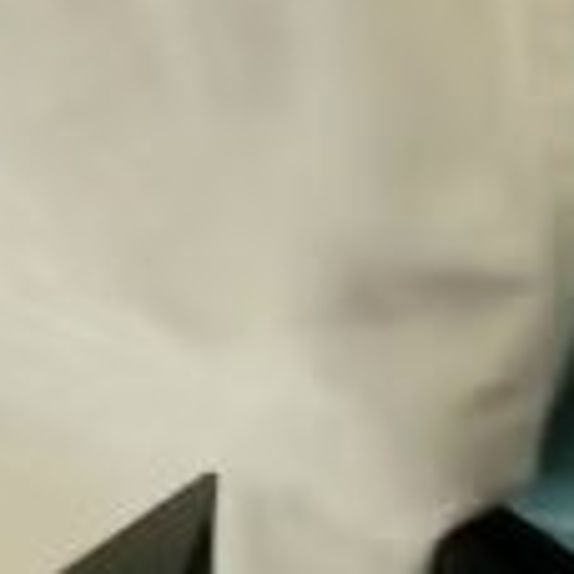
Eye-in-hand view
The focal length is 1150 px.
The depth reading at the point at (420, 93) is 5.4 inches.
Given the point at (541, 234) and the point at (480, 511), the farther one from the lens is the point at (480, 511).
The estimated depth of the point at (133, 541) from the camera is 6.4 inches.
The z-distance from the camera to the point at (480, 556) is 6.3 inches.
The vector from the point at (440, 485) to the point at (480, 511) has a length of 0.3 inches.
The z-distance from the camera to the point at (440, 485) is 6.5 inches.
